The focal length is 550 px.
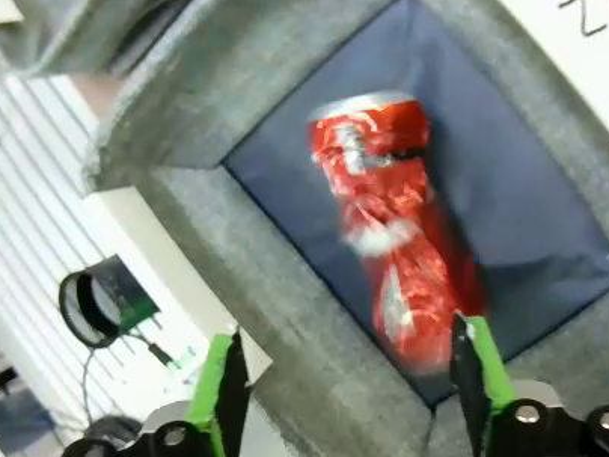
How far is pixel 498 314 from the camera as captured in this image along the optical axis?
0.320 m

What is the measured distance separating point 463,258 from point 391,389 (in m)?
0.100

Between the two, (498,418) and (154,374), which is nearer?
(498,418)

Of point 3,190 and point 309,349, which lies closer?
point 309,349

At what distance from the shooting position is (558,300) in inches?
11.97

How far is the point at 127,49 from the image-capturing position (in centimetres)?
33.3

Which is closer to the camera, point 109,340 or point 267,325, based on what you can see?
point 267,325

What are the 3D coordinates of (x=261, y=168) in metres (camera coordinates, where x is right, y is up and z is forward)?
(-0.027, 0.038, 0.346)

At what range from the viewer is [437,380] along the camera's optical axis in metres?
0.341

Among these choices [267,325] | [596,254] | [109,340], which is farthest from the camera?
[109,340]

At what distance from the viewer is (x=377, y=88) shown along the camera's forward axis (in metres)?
0.311

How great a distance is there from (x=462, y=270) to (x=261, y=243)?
0.126m

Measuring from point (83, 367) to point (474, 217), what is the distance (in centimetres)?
55.2

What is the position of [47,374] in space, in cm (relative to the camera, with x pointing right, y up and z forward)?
(-36.1, -20.4, 69.5)

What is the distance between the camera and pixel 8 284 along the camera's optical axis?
68.0cm

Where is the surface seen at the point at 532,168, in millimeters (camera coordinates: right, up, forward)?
(129, 34, 292)

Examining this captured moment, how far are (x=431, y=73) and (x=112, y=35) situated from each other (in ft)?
0.626

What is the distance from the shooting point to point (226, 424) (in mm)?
117

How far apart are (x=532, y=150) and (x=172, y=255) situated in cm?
21.2

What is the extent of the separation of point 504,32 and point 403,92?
69 mm

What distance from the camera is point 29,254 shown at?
649 mm

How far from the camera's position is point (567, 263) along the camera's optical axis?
29.7 centimetres

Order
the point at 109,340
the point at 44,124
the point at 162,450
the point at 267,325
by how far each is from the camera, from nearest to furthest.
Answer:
the point at 162,450 < the point at 267,325 < the point at 109,340 < the point at 44,124
